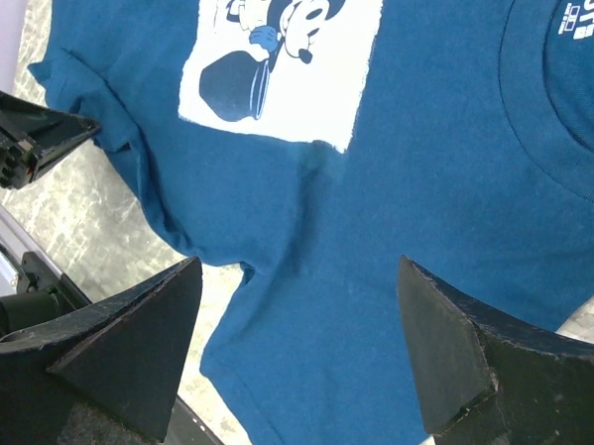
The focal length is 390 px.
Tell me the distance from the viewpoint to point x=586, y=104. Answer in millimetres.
189 millimetres.
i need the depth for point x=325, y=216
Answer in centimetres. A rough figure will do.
28 centimetres.
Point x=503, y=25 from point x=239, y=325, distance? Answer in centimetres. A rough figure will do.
28 centimetres.
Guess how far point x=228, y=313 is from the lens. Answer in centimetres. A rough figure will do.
33 centimetres.
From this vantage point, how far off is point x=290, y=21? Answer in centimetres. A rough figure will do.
29 centimetres.
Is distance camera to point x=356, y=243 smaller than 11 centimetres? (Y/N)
N.
